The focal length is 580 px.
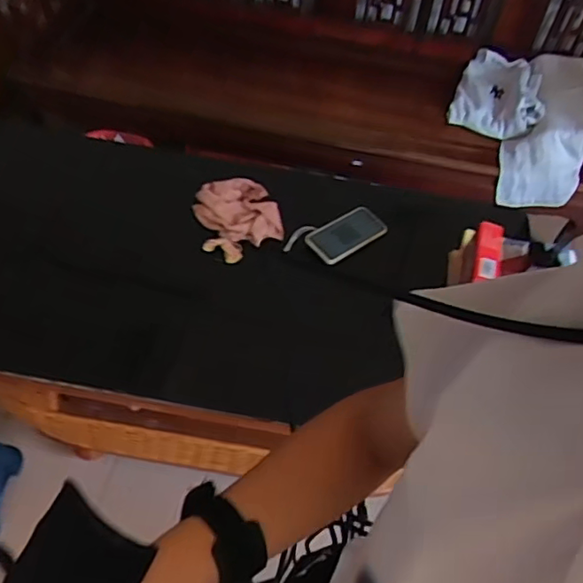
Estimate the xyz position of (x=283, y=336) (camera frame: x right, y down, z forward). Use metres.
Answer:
(-0.018, 0.106, 1.385)

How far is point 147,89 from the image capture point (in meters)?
1.57

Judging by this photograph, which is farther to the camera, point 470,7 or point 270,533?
point 470,7

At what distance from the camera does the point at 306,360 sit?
139.8 centimetres

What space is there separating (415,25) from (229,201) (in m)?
1.12

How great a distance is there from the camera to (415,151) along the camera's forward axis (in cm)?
167.4

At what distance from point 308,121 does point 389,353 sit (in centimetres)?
70.2

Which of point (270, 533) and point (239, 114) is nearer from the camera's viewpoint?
point (270, 533)

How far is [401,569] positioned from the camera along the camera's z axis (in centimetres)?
26.0

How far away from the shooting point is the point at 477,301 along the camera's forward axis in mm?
275

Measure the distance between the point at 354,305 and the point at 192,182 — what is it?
48.6 centimetres

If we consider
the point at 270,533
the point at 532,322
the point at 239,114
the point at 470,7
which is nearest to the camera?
the point at 532,322

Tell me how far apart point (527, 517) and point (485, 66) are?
6.140 ft

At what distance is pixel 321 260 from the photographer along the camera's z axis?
1.18m

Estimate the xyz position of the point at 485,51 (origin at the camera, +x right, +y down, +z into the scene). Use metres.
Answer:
(0.610, -0.751, 1.826)

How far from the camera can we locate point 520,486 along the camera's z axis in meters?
0.23

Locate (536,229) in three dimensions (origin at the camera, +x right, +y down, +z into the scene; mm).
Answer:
(717, -183, 1704)

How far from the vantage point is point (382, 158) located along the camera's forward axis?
1.67 m

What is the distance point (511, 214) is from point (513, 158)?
16.0 centimetres

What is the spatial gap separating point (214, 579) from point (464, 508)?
0.17 m

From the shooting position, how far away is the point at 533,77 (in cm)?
173.4

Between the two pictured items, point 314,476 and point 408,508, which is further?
point 314,476

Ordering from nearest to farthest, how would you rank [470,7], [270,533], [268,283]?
[270,533] < [268,283] < [470,7]
